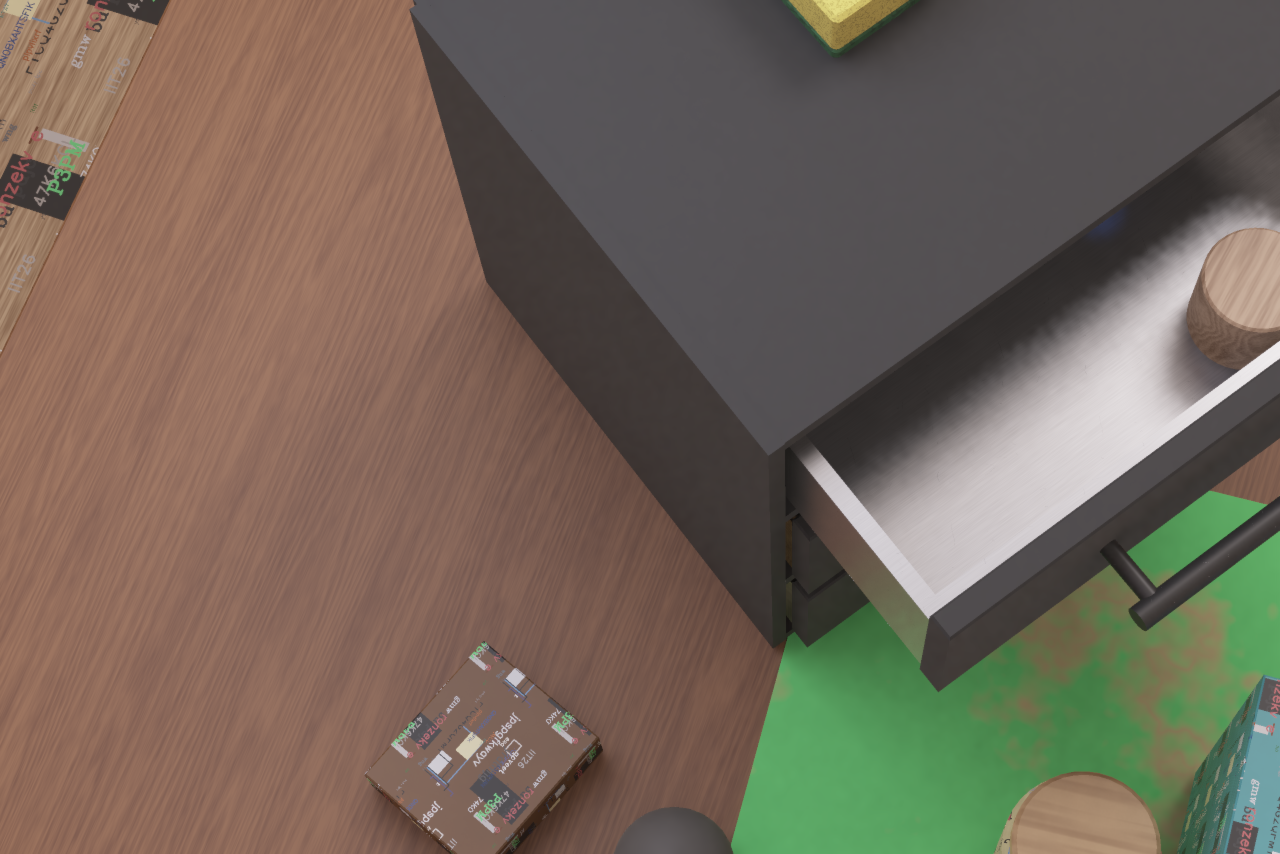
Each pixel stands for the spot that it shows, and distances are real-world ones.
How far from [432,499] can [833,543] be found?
29.7 cm

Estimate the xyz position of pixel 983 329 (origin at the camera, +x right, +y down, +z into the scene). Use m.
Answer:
(0.145, -0.041, 1.069)

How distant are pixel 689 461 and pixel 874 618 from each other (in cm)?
16.6

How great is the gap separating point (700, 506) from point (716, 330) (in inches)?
7.53

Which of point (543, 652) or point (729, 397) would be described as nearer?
point (729, 397)

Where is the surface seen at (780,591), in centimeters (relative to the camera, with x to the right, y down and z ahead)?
(6.3, 7.4, 114.3)

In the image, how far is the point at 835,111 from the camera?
1.011m

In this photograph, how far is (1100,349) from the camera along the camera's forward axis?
1063 millimetres

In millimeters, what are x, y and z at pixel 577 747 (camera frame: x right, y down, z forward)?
(-29, 149, 1185)

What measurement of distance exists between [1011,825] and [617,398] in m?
0.265

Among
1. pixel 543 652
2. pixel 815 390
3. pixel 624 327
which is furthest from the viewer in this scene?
pixel 543 652

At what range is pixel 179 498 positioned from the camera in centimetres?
127.0

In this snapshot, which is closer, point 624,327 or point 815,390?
point 815,390

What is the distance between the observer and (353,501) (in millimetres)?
1265

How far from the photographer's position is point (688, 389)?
1.017 m

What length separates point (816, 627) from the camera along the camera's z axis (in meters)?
1.192

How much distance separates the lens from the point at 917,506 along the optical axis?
1.044 meters

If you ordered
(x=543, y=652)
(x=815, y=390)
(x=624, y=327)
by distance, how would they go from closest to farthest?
(x=815, y=390), (x=624, y=327), (x=543, y=652)

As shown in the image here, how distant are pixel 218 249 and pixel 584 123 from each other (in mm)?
361

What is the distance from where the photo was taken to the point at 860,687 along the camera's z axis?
1.216 m

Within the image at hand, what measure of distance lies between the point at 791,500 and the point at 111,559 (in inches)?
15.37

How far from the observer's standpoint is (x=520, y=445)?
1.270 m
